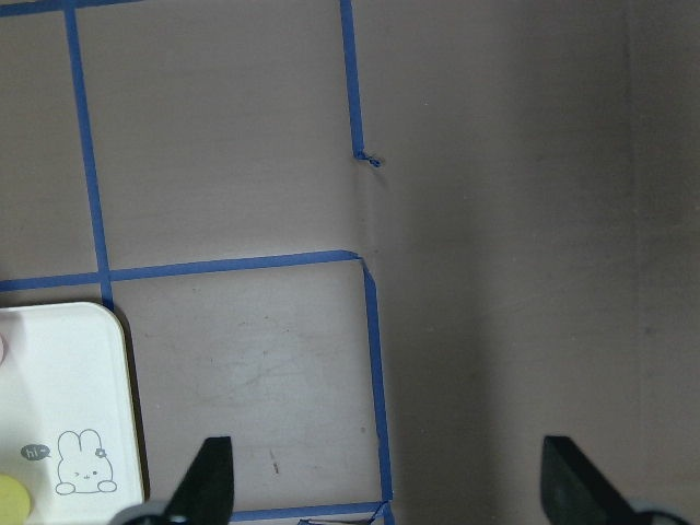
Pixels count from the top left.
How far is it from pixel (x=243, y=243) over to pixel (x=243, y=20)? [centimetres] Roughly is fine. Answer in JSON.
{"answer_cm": 19}

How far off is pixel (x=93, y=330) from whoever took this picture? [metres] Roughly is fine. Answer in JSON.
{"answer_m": 0.46}

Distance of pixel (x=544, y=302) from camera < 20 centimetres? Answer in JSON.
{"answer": false}

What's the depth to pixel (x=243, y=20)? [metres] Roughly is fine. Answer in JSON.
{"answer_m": 0.44}

